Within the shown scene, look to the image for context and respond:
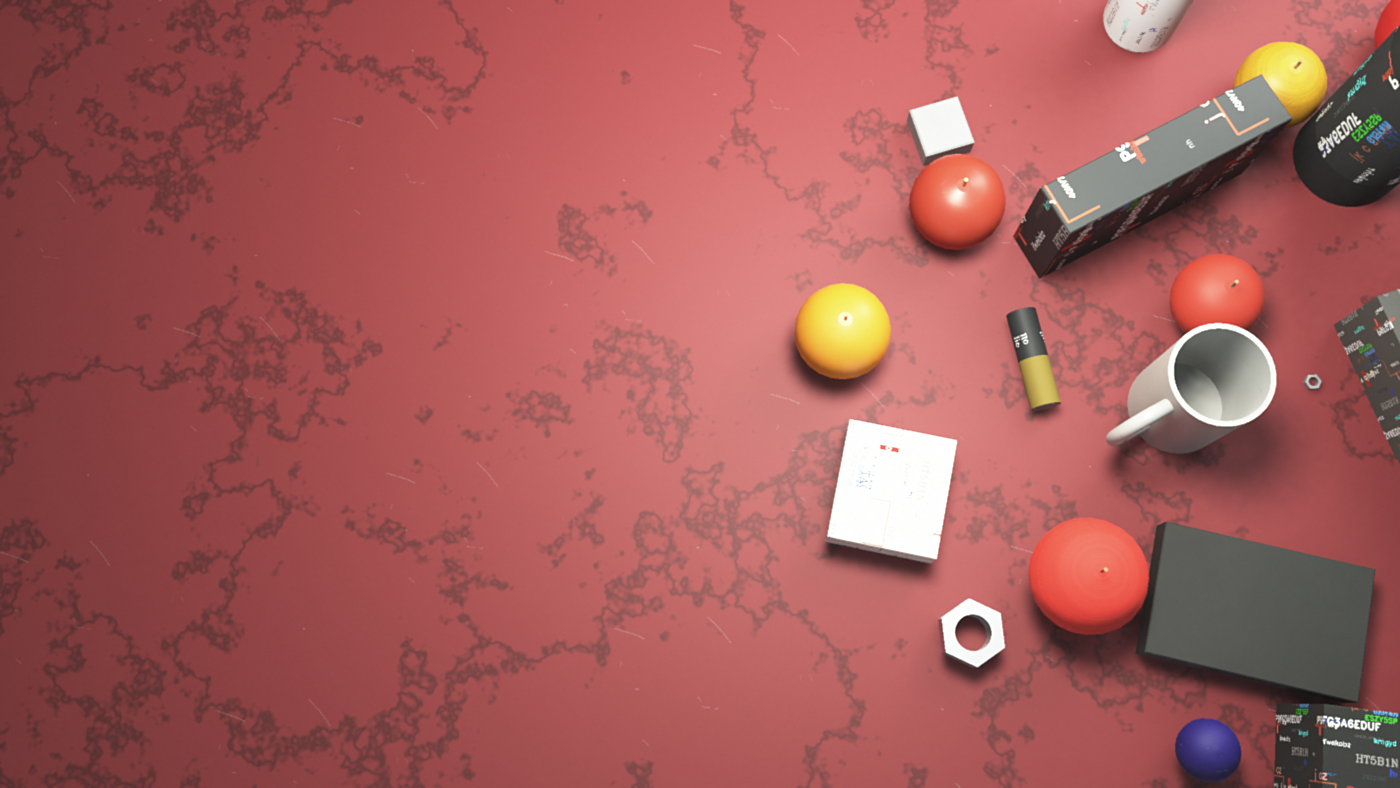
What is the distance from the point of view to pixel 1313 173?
93.1 cm

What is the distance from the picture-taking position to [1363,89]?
84.3cm

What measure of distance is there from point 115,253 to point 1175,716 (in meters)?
0.818

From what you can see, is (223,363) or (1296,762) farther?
(223,363)

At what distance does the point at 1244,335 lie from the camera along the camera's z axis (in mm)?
830

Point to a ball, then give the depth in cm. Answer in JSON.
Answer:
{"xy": [1208, 750], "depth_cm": 82.5}

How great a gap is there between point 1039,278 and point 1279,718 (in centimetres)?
33.4

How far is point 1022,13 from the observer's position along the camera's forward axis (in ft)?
3.241

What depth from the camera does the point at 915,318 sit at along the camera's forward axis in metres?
0.937

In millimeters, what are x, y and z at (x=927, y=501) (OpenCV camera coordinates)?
(152, 72, 877)

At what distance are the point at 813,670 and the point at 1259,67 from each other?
52.1 centimetres

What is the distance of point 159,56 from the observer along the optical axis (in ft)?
3.308

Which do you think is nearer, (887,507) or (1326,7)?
(887,507)

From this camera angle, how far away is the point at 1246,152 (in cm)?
88.8

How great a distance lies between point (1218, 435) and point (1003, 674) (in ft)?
0.689

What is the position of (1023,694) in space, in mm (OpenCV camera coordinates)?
(216, 200, 875)

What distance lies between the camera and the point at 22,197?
0.986 meters
